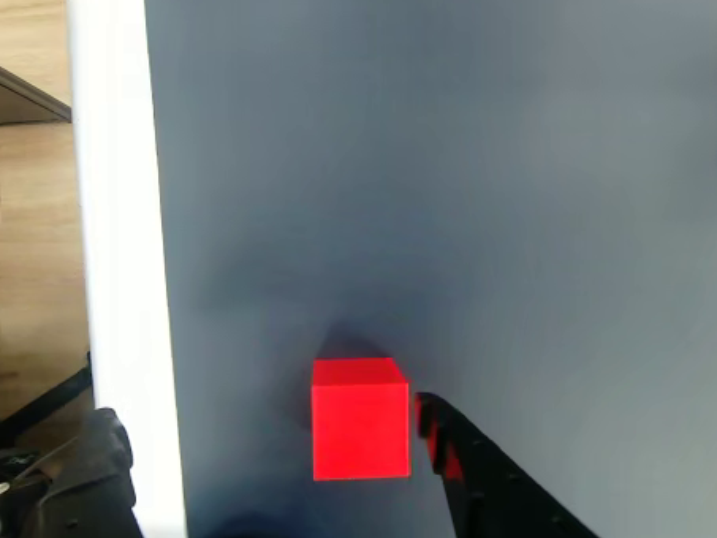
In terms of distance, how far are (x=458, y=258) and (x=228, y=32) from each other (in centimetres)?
14.6

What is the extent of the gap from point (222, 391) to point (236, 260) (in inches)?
2.42

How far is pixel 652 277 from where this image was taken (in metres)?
0.189

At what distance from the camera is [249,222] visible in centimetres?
17.8

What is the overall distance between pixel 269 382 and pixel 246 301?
39 mm

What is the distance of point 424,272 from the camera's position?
18.4 centimetres

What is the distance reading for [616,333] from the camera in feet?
0.620

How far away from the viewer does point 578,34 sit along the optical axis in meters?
0.184

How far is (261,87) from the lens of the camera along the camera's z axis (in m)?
0.178

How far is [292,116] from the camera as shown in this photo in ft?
0.587

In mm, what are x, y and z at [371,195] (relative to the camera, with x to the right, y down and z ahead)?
(6, -34, 182)

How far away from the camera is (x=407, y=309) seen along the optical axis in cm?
18.4

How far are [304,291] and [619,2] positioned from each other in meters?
0.196

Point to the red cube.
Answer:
[361, 418]

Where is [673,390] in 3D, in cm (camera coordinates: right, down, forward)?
(15.2, 5.9, 19.1)
